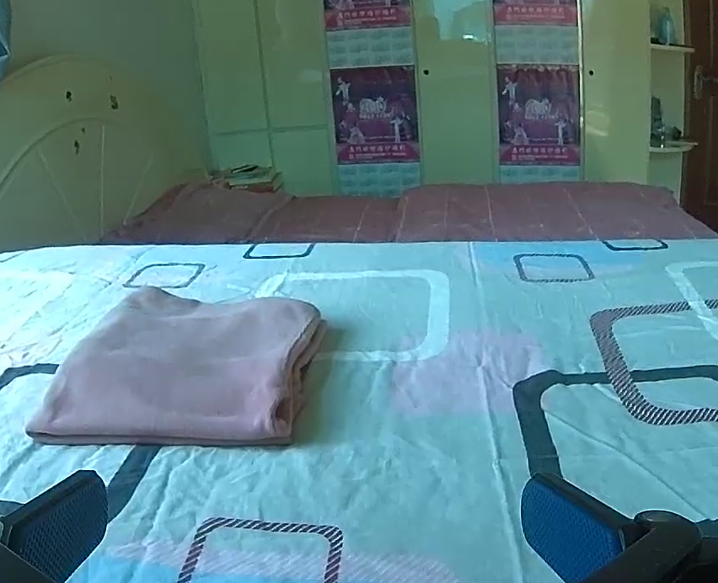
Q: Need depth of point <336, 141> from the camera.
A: approx. 293.3 centimeters
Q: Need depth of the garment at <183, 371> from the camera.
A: approx. 59.2 centimeters
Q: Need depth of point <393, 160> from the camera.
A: approx. 292.8 centimeters
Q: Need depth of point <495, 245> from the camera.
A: approx. 96.2 centimeters
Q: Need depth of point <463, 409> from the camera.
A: approx. 56.2 centimeters
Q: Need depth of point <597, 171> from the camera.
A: approx. 282.4 centimeters
